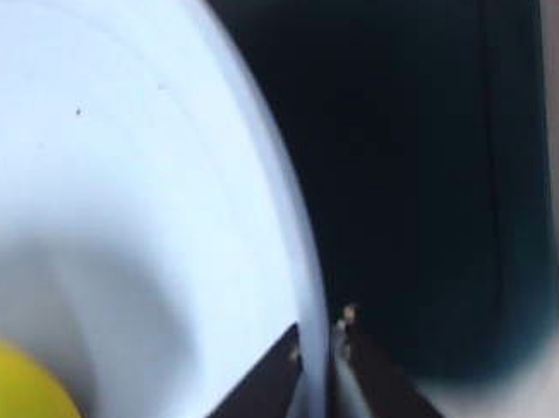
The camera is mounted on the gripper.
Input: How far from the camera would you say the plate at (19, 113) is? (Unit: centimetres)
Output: 18.1 centimetres
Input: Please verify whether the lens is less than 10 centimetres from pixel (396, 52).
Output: No
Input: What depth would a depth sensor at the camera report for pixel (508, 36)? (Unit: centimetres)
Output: 17.8 centimetres
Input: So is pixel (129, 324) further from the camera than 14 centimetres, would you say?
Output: Yes
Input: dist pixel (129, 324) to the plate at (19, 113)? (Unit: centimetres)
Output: 5.4 centimetres
